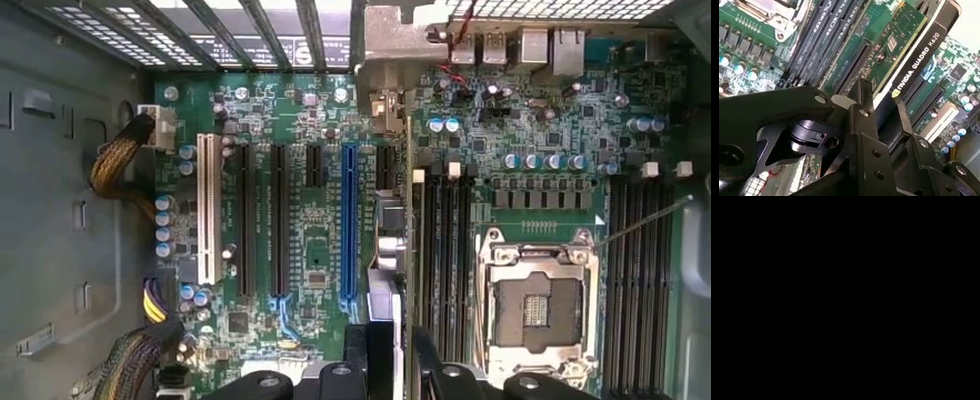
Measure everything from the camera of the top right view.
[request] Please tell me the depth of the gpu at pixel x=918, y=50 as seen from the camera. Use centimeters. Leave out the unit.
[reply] 12.9
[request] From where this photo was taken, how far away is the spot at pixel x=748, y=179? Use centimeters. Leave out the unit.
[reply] 6.6
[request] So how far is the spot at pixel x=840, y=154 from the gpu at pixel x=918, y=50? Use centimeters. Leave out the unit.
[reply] 6.2
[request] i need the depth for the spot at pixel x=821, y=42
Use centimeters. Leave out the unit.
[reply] 24.6
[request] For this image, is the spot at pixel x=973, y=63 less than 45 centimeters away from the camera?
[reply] Yes.
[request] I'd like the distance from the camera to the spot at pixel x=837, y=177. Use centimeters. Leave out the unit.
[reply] 8.3
